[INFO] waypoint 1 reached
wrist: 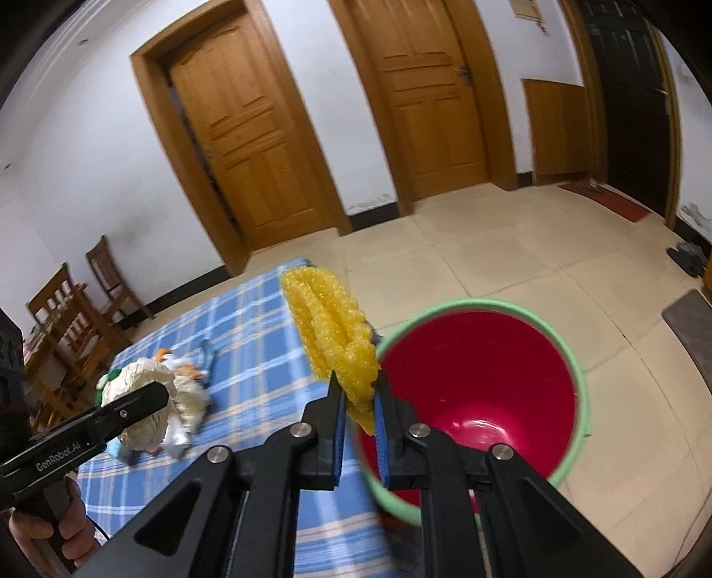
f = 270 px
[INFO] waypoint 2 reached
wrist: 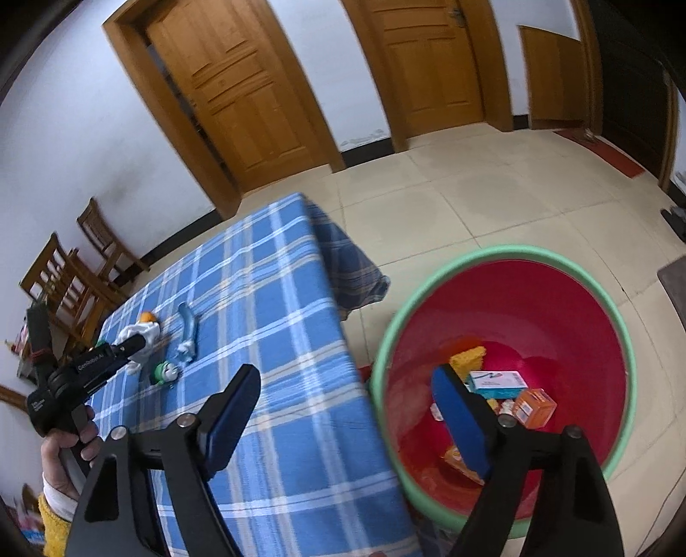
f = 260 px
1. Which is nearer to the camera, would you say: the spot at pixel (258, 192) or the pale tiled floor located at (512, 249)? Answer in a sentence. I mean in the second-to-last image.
For the spot at pixel (258, 192) versus the pale tiled floor located at (512, 249), closer to the camera is the pale tiled floor located at (512, 249).
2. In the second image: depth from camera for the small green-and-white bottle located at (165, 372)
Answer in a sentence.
From where the picture was taken, the small green-and-white bottle located at (165, 372) is about 0.23 m away.
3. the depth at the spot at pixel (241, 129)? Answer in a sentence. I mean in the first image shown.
Measured from the camera, the spot at pixel (241, 129) is 1.52 m away.
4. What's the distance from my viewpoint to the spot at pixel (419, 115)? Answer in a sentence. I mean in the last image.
Seen from the camera, the spot at pixel (419, 115) lies at a depth of 1.53 m.
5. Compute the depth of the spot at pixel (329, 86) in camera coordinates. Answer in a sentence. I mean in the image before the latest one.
The range from the camera to the spot at pixel (329, 86) is 1.22 m.
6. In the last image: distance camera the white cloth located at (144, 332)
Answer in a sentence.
Relative to the camera, the white cloth located at (144, 332) sits at a depth of 0.25 m.
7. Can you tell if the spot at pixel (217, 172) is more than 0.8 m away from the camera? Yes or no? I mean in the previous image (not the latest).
yes
